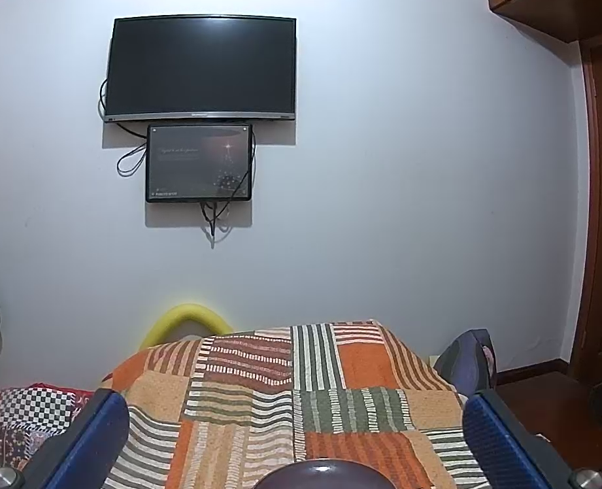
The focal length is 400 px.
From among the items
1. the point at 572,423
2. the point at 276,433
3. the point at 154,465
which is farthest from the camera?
the point at 572,423

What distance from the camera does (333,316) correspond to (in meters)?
1.668

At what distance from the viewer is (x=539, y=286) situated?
75.90 inches

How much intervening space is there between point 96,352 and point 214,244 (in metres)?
0.671

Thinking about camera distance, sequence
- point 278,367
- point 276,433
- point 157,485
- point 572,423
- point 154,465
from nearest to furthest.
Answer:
point 157,485
point 154,465
point 276,433
point 278,367
point 572,423

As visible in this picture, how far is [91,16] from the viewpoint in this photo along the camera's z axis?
51.67 inches

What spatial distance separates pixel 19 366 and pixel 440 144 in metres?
2.113

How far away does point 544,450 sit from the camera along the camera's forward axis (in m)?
0.076

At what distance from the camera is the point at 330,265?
1.641 metres

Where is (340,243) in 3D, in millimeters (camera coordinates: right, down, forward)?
(160, -5, 1639)

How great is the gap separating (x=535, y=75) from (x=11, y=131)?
2541 millimetres

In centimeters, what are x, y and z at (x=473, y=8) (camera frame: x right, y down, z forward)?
(87.9, -123.3, 167.3)

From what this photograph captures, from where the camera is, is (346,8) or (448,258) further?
(448,258)

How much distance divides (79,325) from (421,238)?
1.502m

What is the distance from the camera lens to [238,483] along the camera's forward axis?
1.545ft

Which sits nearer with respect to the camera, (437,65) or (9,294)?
(9,294)

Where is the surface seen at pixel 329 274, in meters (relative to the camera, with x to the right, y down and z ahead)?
(0.118, 0.124, 1.643)

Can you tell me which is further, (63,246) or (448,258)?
(448,258)

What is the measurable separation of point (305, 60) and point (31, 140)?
1162 mm

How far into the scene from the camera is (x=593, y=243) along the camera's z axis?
1821mm

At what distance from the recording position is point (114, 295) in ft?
4.780

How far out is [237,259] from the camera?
1555 millimetres

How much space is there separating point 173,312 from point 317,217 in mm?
681
